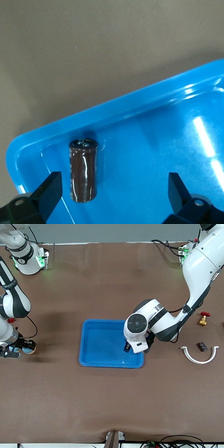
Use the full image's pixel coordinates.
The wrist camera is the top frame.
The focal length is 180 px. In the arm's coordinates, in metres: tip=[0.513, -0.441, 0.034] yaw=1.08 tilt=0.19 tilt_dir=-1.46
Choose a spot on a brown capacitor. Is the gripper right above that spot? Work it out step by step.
Brown capacitor: pixel (83, 170)
Spot straight below the gripper: (122, 163)
Offset right in the picture ≈ -0.035 m
Offset up in the picture ≈ 0.003 m
Picture right, in the arm's axes = (cos(yaw), sin(yaw)) = (cos(1.08), sin(1.08)) = (0.471, 0.882)
Picture up, in the arm's axes = (-sin(yaw), cos(yaw)) = (-0.882, 0.471)
Move = offset right · picture right + offset up · picture up = -0.035 · (0.471, 0.882) + 0.003 · (-0.882, 0.471) = (-0.019, -0.029) m
Target = tip + move = (0.513, -0.441) + (-0.019, -0.029) = (0.494, -0.470) m
Distance to move = √((-0.019)² + (-0.029)²) = 0.035 m
Lined up (within 0.02 m)? 0.035 ≥ 0.02, so no
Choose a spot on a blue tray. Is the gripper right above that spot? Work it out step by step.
Blue tray: pixel (116, 100)
Spot straight below the gripper: (122, 163)
Offset right in the picture ≈ 0.002 m
Offset up in the picture ≈ 0.073 m
Picture right, in the arm's axes = (cos(yaw), sin(yaw)) = (cos(1.08), sin(1.08)) = (0.471, 0.882)
Picture up, in the arm's axes = (-sin(yaw), cos(yaw)) = (-0.882, 0.471)
Move = offset right · picture right + offset up · picture up = 0.002 · (0.471, 0.882) + 0.073 · (-0.882, 0.471) = (-0.063, 0.036) m
Target = tip + move = (0.513, -0.441) + (-0.063, 0.036) = (0.450, -0.405) m
Distance to move = √((-0.063)² + 0.036²) = 0.073 m
Lined up (within 0.02 m)? 0.073 ≥ 0.02, so no
